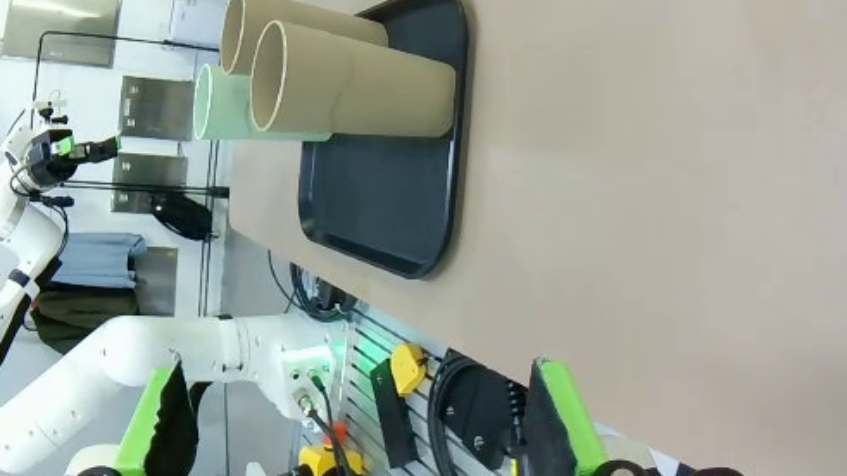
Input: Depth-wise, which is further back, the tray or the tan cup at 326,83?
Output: The tray
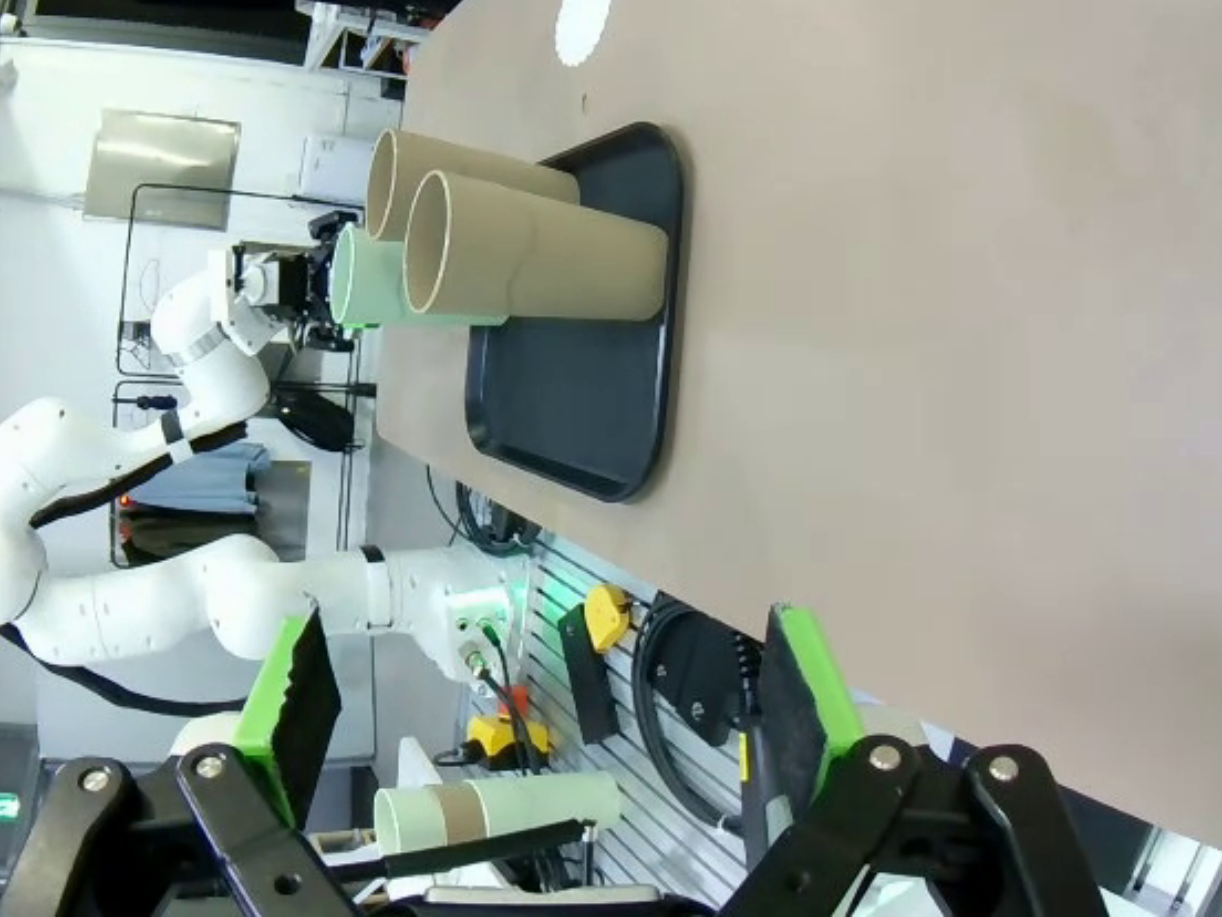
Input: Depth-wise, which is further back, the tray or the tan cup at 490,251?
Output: The tray
